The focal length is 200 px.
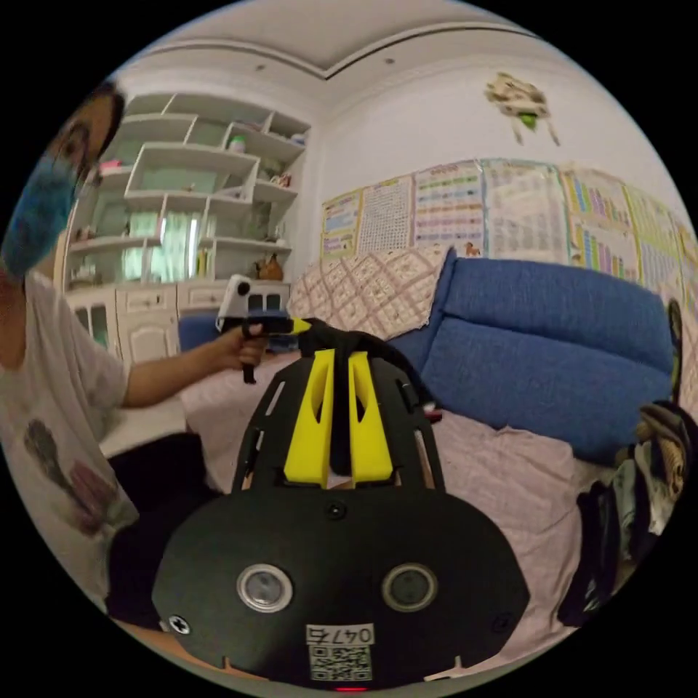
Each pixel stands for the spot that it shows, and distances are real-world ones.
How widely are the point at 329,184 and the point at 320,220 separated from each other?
1.509 feet

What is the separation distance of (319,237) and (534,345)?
228.9 cm

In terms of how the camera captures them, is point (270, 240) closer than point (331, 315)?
No

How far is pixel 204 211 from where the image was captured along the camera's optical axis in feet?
4.391

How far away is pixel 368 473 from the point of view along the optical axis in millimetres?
60

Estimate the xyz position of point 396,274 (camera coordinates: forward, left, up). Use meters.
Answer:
(1.011, -0.234, 0.423)

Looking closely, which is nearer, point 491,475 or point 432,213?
point 491,475

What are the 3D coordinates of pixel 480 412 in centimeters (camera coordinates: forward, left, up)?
(66.4, -48.1, -21.4)

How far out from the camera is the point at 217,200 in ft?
4.487

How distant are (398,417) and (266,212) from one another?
3407 millimetres

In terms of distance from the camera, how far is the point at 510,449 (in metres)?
0.504

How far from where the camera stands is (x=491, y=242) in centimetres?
102.3

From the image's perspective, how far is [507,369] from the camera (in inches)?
24.14

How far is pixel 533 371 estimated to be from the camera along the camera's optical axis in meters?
0.548

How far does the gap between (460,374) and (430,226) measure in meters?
1.176

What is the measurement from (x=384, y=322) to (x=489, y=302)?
0.503 m

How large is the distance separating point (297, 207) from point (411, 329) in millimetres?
2098

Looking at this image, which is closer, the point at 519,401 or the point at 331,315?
the point at 519,401

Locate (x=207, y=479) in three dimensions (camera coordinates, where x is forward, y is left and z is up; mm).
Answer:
(383, 363, -311)

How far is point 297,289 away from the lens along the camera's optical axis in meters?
1.604

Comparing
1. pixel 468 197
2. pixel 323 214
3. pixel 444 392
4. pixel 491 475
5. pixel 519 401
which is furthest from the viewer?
pixel 323 214

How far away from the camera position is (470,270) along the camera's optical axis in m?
0.844

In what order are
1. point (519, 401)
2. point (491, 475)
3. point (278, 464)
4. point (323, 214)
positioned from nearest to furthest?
point (278, 464), point (491, 475), point (519, 401), point (323, 214)
